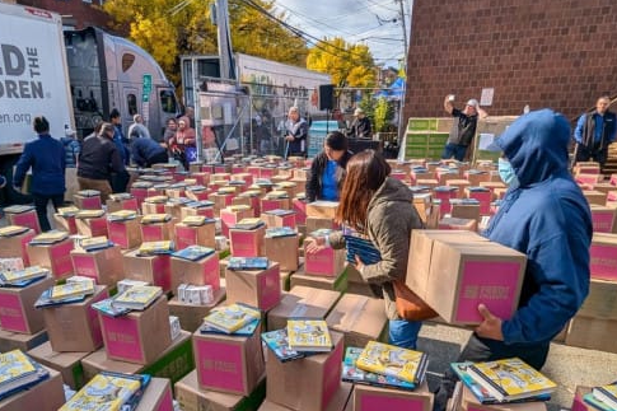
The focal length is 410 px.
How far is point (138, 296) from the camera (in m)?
2.371
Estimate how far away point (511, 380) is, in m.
1.589
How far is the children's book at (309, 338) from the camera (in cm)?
195.7
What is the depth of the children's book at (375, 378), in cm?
166.3
